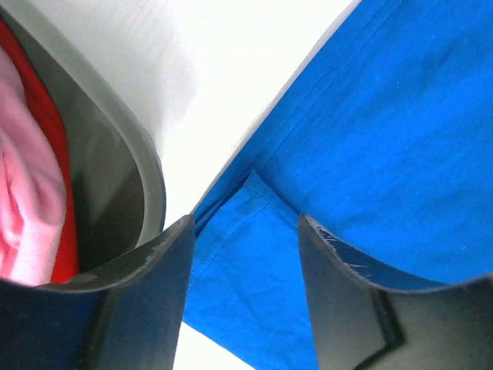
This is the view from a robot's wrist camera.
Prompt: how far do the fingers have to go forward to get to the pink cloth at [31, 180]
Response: The pink cloth at [31, 180]: 12 millimeters.

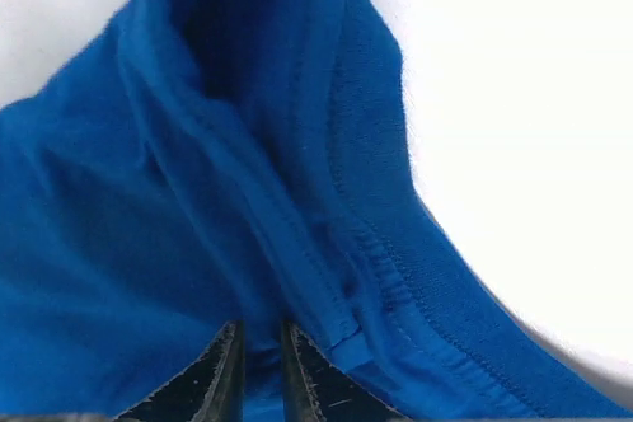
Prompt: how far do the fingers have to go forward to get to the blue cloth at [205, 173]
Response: The blue cloth at [205, 173]: 19 millimeters.

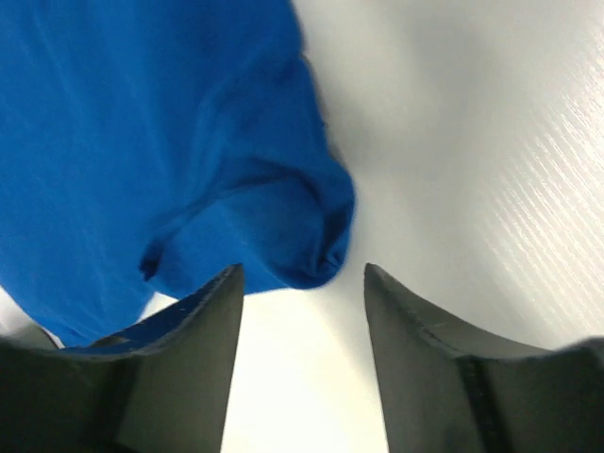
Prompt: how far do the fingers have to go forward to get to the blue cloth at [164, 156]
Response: The blue cloth at [164, 156]: 68 millimeters.

